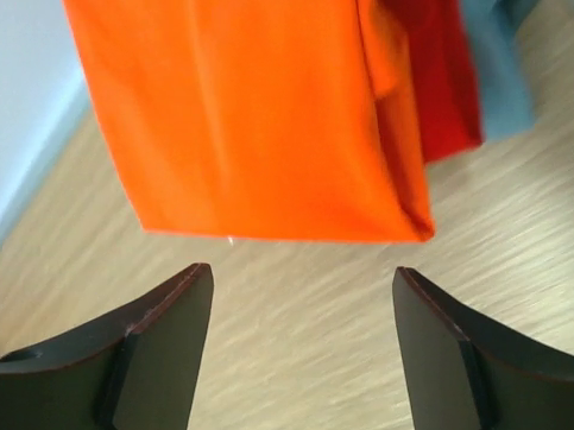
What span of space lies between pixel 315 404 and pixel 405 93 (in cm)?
29.6

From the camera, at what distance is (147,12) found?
0.928 feet

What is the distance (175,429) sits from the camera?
0.359 ft

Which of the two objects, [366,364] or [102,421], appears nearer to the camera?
[102,421]

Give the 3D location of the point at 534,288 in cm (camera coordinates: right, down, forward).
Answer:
(15.7, 4.6, 28.6)

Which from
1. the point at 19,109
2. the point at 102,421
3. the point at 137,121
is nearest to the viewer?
the point at 102,421

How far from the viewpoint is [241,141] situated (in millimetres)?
262

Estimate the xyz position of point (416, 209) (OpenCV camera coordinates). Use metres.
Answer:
(0.068, -0.003, 0.240)

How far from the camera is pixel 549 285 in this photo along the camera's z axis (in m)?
0.280

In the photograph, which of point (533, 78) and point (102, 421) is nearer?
point (102, 421)

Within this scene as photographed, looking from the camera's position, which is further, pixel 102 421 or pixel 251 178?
pixel 251 178

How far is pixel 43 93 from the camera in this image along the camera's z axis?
47.0 centimetres

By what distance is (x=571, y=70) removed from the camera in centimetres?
25.1

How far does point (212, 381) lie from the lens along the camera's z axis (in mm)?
478

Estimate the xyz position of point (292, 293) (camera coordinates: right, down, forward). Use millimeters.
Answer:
(5, 67, 394)

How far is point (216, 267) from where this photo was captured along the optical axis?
0.438 metres

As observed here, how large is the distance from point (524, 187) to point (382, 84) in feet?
0.434

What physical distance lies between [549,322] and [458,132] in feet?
0.476

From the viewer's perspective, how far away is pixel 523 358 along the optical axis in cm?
7.1

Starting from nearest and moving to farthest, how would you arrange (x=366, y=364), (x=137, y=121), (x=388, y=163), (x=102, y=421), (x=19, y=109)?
(x=102, y=421) < (x=388, y=163) < (x=137, y=121) < (x=366, y=364) < (x=19, y=109)

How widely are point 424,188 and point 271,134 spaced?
0.281 feet

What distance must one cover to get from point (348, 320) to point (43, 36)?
0.351 m

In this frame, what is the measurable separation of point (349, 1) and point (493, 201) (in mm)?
160
